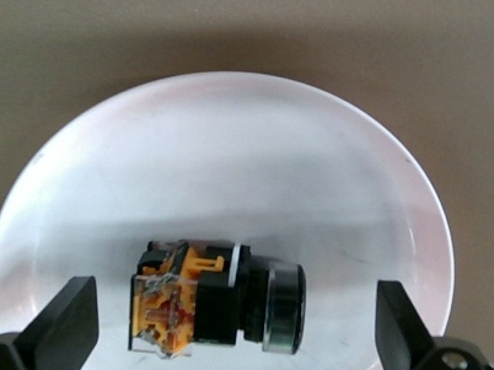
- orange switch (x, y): (x=218, y=296)
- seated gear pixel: Not found.
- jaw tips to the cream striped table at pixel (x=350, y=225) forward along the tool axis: Can't see any cream striped table.
